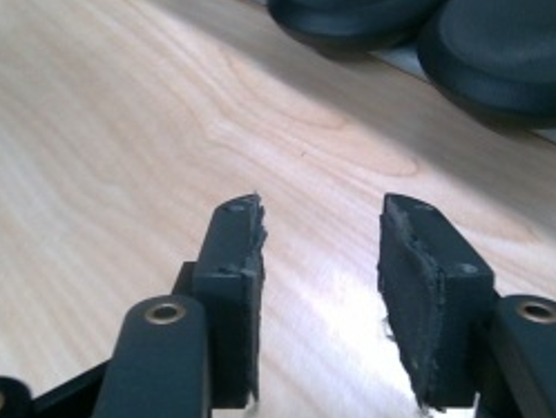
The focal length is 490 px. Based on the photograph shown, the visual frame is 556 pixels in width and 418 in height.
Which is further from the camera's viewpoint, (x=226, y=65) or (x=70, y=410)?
(x=226, y=65)

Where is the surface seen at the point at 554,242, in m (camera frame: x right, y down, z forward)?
(0.097, 0.012, 0.169)

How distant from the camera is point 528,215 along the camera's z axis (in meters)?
0.177

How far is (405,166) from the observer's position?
0.662 feet

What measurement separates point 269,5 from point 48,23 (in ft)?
0.624

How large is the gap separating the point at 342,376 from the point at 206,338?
0.347 ft

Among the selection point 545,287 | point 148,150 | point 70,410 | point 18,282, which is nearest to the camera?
point 70,410

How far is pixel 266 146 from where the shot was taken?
226 mm

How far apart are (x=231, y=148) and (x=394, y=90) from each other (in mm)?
81

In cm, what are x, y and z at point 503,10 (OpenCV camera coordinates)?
(8.8, -7.8, 18.8)

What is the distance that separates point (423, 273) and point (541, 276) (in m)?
0.107

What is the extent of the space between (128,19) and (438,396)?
311mm

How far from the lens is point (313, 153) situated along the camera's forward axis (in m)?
0.217

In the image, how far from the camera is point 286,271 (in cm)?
18.7

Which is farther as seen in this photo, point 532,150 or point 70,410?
point 532,150

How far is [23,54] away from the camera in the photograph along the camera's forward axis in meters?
0.323

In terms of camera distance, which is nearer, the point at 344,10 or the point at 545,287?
the point at 545,287

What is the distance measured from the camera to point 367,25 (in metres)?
0.208

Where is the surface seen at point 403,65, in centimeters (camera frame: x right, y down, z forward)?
(5.9, -6.7, 22.7)

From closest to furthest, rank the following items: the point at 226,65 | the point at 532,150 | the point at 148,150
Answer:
the point at 532,150, the point at 148,150, the point at 226,65

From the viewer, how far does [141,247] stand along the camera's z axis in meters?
0.210

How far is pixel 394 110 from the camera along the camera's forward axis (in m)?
0.221

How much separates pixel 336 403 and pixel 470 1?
0.164 m
